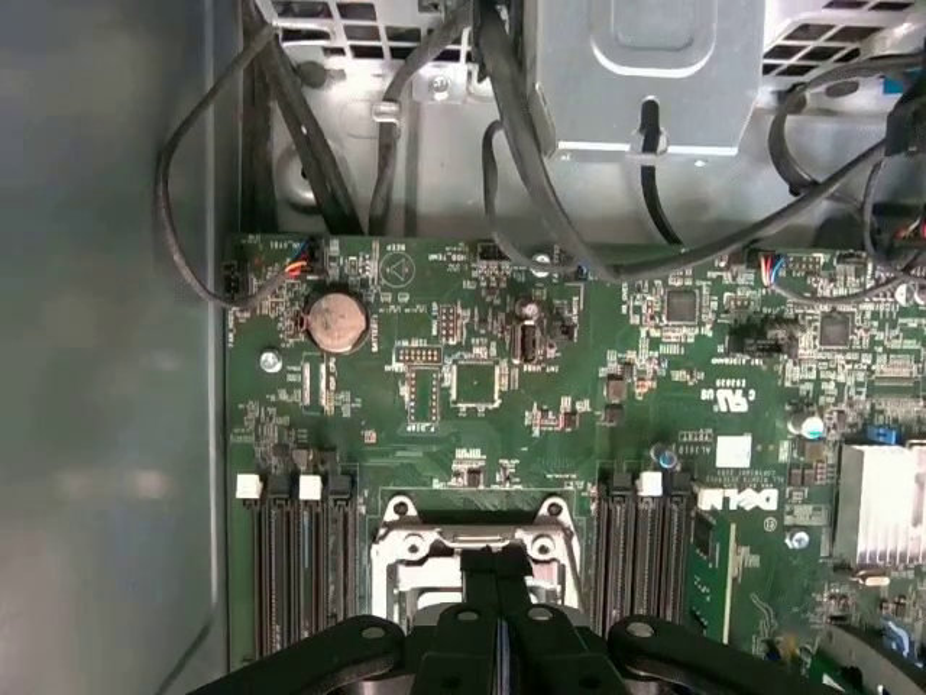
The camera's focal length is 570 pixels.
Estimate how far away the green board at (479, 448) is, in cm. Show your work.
Physical size ≈ 22.9 cm
Edges: (227, 451), (838, 445)
Size in pixels = √((838 − 227)² + (451 − 445)²) = 611 px
Distance from the camera = focal length × physical size / size in pixels = 570 × 22.9 / 611 = 21.4 cm
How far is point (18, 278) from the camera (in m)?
0.11
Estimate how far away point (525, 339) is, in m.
0.20
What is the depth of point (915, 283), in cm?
21.3
